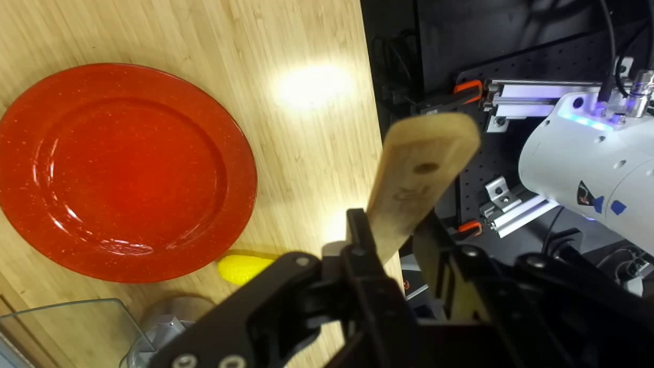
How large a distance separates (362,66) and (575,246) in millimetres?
649

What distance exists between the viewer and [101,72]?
14.08 inches

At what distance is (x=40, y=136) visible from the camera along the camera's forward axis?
0.378 metres

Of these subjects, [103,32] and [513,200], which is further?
[513,200]

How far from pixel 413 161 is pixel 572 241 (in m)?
0.823

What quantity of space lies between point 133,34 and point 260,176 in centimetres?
19.5

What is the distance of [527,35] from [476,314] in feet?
1.891

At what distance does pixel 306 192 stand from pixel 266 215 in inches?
2.28

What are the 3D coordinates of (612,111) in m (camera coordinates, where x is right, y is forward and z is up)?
(0.392, 0.538, 0.099)

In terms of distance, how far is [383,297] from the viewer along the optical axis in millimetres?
96

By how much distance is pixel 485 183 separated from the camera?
66.3 cm

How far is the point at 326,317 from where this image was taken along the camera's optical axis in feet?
0.398

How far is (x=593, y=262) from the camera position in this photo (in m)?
2.176

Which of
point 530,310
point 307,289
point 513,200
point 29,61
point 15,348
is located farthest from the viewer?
point 513,200

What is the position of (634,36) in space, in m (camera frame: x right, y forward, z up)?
(0.437, 0.559, 0.209)

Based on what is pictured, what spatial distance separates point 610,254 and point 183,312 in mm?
2447

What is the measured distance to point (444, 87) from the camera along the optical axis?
0.569 m

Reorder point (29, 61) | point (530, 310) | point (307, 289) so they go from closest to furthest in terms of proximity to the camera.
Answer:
point (530, 310) → point (307, 289) → point (29, 61)

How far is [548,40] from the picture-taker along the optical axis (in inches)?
22.36

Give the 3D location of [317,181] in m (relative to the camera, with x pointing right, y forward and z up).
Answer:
(-0.012, 0.489, 0.004)

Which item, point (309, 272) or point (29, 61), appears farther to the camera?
point (29, 61)

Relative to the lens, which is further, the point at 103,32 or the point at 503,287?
the point at 103,32

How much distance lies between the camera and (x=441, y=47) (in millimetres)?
543
